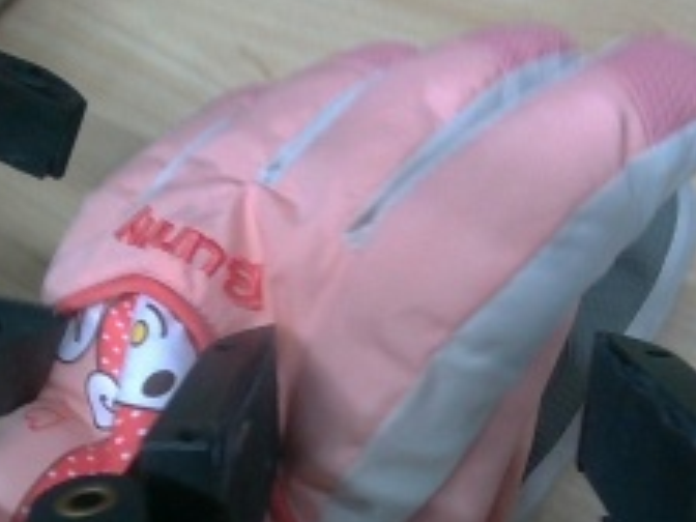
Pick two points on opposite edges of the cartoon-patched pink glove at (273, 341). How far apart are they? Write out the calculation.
Real span ≈ 8.3 cm
Edges: (82, 214), (514, 502)
Span in the image = √((514 - 82)² + (502 - 214)²) = 519 px
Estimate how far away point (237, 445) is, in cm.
7.3
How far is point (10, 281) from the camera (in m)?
0.206
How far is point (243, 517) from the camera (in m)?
0.075
